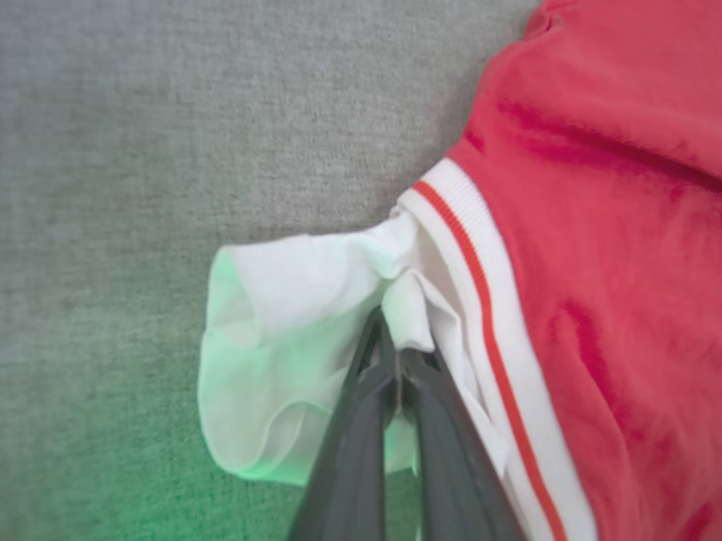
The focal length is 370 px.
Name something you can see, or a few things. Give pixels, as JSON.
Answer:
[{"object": "bunched white sleeve", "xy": [280, 315]}]

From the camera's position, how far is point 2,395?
0.290ft

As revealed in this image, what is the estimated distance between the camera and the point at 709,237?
0.451 ft

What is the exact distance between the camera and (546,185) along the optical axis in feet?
0.398

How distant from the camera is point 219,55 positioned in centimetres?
10.8

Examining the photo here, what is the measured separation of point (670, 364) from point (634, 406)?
0.093 feet

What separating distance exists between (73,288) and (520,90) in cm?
14.0

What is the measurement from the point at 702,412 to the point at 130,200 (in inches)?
8.09

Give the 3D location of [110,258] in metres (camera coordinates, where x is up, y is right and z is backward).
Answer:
(0.003, -0.061, -0.095)

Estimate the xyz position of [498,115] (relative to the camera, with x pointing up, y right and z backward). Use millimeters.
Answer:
(52, 46, -119)

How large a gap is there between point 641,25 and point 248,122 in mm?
180

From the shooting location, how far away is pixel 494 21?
0.133 metres

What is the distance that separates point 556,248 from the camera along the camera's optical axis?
0.383 ft

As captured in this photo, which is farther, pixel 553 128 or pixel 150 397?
pixel 553 128

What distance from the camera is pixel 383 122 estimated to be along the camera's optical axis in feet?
0.377

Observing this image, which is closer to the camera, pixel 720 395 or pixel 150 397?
pixel 150 397

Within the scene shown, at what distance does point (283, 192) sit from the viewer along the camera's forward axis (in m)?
0.106
